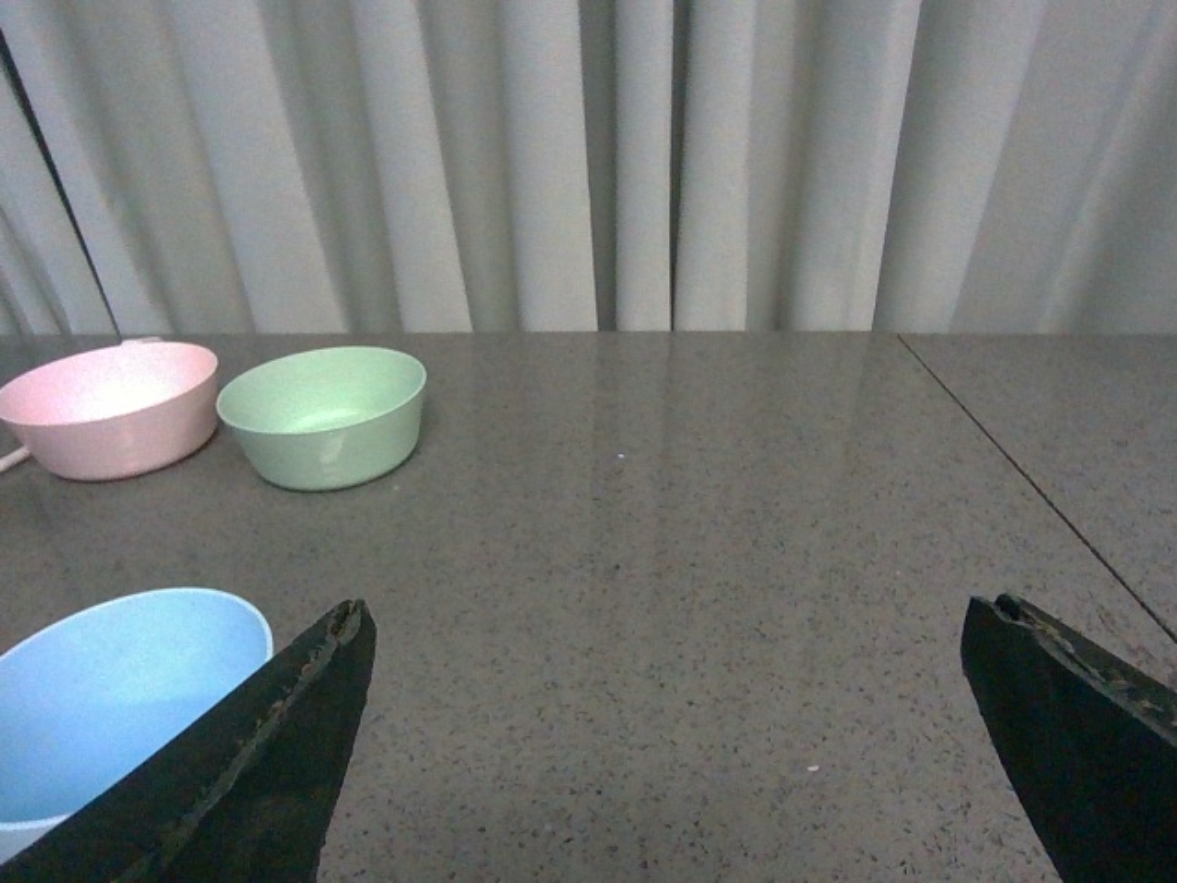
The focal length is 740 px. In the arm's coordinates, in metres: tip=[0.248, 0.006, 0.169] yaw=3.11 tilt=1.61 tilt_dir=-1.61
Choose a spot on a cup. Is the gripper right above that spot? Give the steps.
Cup: pixel (107, 681)
Going straight down, the gripper lands: below the image
Gap right in the image ≈ -0.155 m
Gap up in the image ≈ 0.080 m
Image right, in the arm's axes = (cos(yaw), sin(yaw)) = (cos(3.11), sin(3.11)) = (-1.000, 0.032)
Image up, in the arm's axes = (-sin(yaw), cos(yaw)) = (-0.032, -1.000)
Move = gap right · image right + gap up · image up = -0.155 · (-1.000, 0.032) + 0.080 · (-0.032, -1.000) = (0.152, -0.085) m
New position = tip + move = (0.248, 0.006) + (0.152, -0.085) = (0.400, -0.079) m
Distance to move = √(0.152² + (-0.085)²) = 0.174 m
Lined up (within 0.02 m)? 0.174 ≥ 0.02, so no
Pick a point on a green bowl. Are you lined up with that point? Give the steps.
Green bowl: pixel (313, 436)
Going straight down, the gripper lands: below the image
Gap right in the image ≈ -0.154 m
Gap up in the image ≈ 0.260 m
Image right, in the arm's axes = (cos(yaw), sin(yaw)) = (cos(3.11), sin(3.11)) = (-1.000, 0.032)
Image up, in the arm's axes = (-sin(yaw), cos(yaw)) = (-0.032, -1.000)
Move = gap right · image right + gap up · image up = -0.154 · (-1.000, 0.032) + 0.260 · (-0.032, -1.000) = (0.146, -0.265) m
New position = tip + move = (0.248, 0.006) + (0.146, -0.265) = (0.394, -0.259) m
Distance to move = √(0.146² + (-0.265)²) = 0.303 m
Lined up (within 0.02 m)? 0.303 ≥ 0.02, so no
